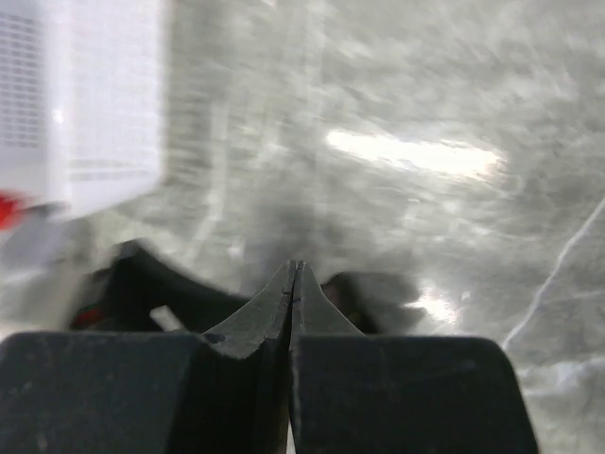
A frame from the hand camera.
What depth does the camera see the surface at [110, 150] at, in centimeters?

29.8

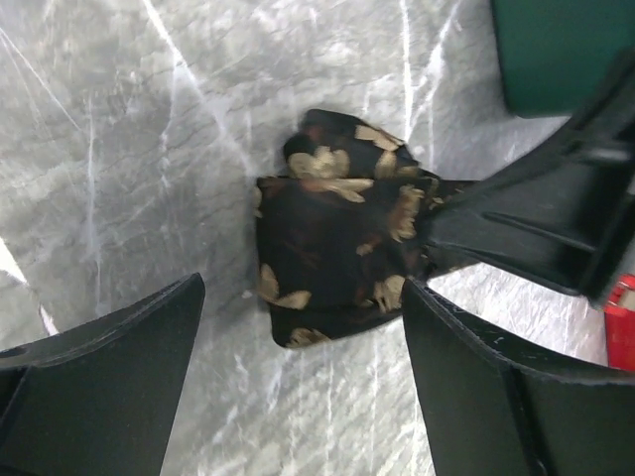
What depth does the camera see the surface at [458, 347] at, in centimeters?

8.9

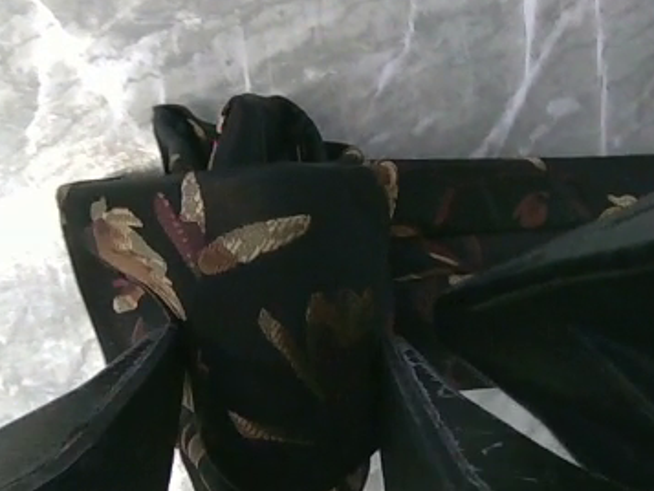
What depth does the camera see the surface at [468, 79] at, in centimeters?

19.9

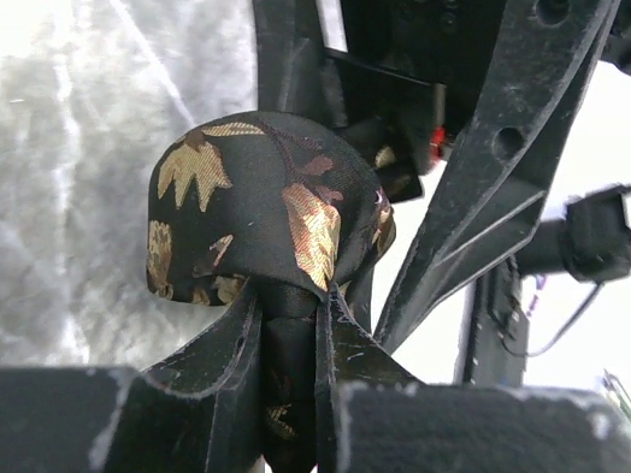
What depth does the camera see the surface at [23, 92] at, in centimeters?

18.9

